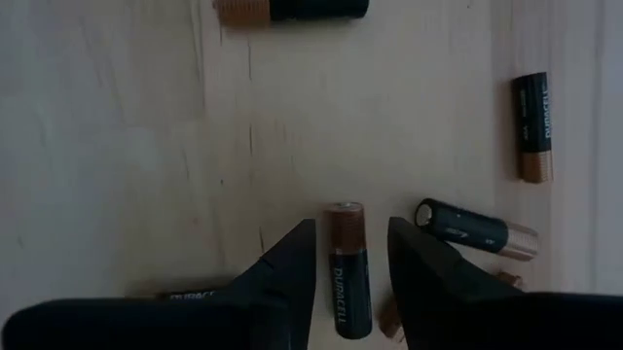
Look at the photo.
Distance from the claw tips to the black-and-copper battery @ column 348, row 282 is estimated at 2 centimetres.
